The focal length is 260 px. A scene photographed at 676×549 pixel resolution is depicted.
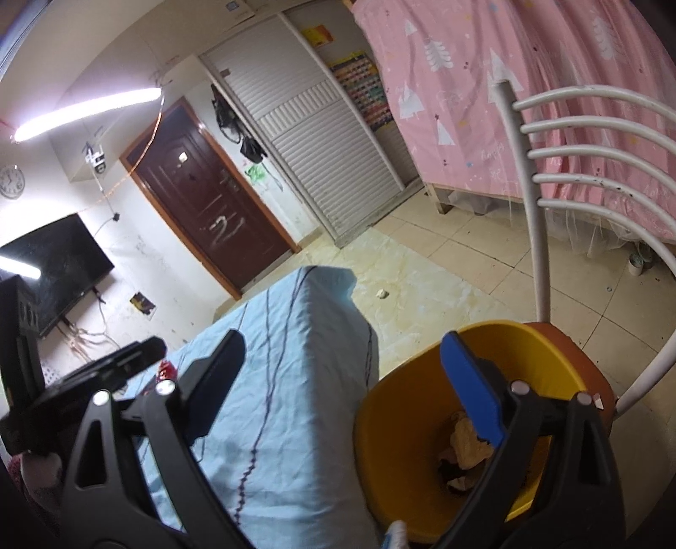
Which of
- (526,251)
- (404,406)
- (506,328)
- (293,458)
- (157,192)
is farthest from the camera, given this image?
(157,192)

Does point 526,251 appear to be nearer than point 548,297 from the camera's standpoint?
No

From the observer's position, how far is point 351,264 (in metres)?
1.865

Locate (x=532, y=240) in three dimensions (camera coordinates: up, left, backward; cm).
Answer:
(4.0, -30.1, -33.2)

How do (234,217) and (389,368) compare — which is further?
(234,217)

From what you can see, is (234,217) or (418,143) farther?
(234,217)

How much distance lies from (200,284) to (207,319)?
1.309 feet

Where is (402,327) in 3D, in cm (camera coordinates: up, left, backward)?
(-28.3, -28.0, -116.3)

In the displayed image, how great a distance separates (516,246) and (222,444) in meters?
1.347

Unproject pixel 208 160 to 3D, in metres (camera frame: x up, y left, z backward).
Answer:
(1.025, 1.286, -2.128)

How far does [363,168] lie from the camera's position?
197.4 cm

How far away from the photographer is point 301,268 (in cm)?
35.2

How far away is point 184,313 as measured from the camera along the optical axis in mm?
2046

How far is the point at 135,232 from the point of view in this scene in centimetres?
195.1

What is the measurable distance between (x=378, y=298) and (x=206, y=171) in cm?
201.3

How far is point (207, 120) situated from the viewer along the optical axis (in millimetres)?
1941

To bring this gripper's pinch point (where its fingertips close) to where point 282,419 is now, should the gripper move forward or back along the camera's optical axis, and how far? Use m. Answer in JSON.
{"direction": "forward", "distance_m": 0.039}

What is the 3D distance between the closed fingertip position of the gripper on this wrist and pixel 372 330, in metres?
0.300

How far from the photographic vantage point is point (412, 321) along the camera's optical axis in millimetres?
1159

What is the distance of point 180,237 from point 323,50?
2.176m

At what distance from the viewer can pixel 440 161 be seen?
1.287 metres

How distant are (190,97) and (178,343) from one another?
87.97 inches

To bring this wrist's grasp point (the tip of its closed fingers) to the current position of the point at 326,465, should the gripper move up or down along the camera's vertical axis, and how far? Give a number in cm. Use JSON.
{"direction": "down", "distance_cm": 9.1}

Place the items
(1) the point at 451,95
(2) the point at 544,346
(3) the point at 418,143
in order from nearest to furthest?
(2) the point at 544,346 < (1) the point at 451,95 < (3) the point at 418,143

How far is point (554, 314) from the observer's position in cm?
72.5

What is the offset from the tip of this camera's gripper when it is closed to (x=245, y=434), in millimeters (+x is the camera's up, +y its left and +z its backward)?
(-102, 80, -41)

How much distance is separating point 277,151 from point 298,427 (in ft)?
6.222
